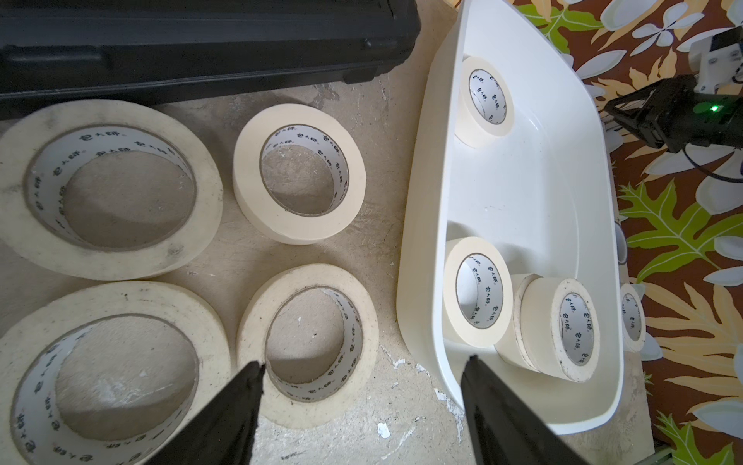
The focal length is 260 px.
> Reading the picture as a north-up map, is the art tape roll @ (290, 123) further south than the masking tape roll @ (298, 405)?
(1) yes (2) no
2
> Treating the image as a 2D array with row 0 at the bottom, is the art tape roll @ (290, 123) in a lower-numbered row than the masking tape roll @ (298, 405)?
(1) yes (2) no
2
